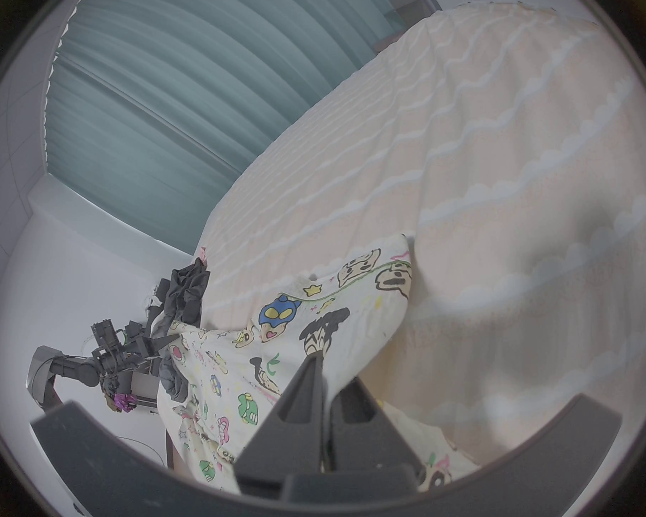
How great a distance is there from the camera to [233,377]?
225 millimetres

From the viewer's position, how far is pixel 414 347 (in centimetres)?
12.0

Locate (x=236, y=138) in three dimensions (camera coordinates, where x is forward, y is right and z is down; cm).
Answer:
(114.5, -64.3, -89.2)

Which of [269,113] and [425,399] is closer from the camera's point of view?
[425,399]

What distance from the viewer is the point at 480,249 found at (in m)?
0.110

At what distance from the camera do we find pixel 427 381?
0.340 feet

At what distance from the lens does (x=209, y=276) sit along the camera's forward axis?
58.7 cm

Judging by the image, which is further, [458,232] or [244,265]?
[244,265]

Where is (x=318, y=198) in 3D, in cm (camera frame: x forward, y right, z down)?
(30.3, -0.7, -10.1)

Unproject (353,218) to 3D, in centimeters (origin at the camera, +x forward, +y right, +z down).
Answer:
(22.5, 3.8, -5.0)

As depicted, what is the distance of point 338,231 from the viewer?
235mm

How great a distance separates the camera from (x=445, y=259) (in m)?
0.128

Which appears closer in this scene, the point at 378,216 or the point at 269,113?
the point at 378,216

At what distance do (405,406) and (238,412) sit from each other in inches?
9.01

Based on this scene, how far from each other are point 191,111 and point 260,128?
539 millimetres

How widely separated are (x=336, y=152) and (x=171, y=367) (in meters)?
0.723

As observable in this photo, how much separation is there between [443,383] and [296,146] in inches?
26.61

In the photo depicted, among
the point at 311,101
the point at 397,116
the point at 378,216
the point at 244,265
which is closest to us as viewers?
the point at 378,216

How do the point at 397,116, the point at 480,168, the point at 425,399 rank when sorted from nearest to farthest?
the point at 425,399
the point at 480,168
the point at 397,116

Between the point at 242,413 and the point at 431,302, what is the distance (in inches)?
10.61

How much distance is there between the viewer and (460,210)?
5.10 inches

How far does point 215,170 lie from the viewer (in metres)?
1.320

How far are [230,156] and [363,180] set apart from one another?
145.9 cm
